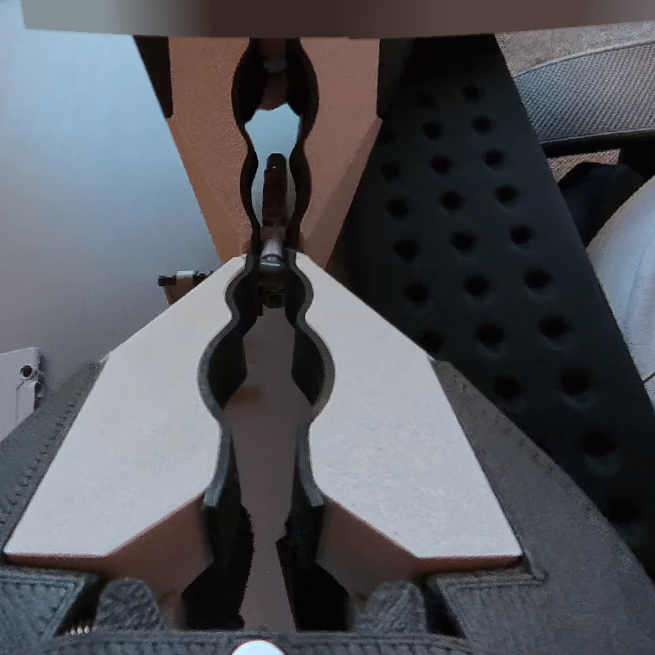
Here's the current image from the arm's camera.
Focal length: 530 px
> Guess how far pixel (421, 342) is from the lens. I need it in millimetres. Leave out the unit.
206
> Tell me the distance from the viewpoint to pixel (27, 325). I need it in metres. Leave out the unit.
0.237
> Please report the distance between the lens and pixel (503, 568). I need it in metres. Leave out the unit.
0.067
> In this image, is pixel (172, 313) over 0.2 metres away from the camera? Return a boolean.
false
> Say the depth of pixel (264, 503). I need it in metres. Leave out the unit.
0.202
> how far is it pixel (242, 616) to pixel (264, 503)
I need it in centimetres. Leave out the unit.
3.8
